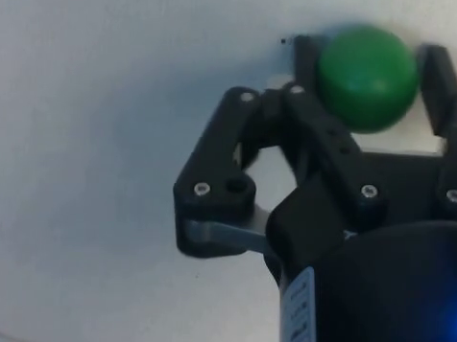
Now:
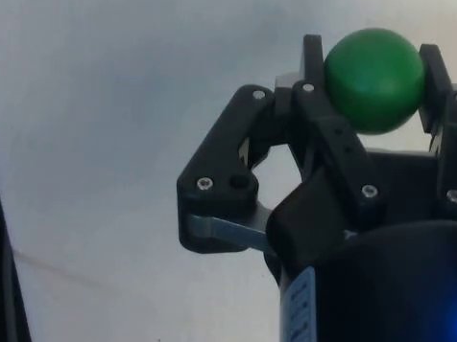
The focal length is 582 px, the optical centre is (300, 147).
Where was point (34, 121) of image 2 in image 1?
[0, 209]
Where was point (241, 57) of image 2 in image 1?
hidden
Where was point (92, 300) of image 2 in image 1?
out of view
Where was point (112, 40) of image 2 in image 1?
[82, 131]
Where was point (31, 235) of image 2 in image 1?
[7, 315]
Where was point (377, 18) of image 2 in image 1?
hidden
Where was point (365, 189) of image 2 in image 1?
moved
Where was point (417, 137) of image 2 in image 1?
hidden
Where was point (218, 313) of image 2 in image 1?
out of view
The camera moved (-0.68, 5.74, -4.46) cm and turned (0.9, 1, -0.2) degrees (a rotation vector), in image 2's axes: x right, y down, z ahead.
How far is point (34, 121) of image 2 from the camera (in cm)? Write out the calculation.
In image 1: (0, 209)
Lens distortion: small
Corrected for the turn = (0, 209) rotated by (-0.9, -1, 0.2) degrees = (-14, 218)
Shift in y = 218 - 121 = 97 px
Pixels from centre = 218 - 147 = 71 px
Depth = (focal length × move down - pixels from centre × move ahead) / shift = (582 × 5.74 - 71 × (-4.46)) / 97 = (3340.68 - (-316.66)) / 97 = 3657.34 / 97 = 37.7 cm
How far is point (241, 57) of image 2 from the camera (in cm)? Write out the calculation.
In image 1: hidden, so can't triangulate
Depth by eye ≈ 34.2 cm
